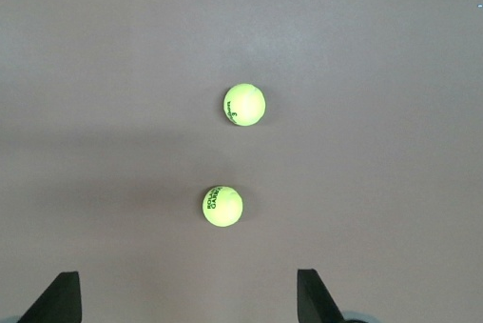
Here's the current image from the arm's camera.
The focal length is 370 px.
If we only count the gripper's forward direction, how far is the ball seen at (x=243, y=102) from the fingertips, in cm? 41.9 centimeters
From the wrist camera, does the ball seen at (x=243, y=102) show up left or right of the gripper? right
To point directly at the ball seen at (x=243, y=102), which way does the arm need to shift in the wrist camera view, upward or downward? up
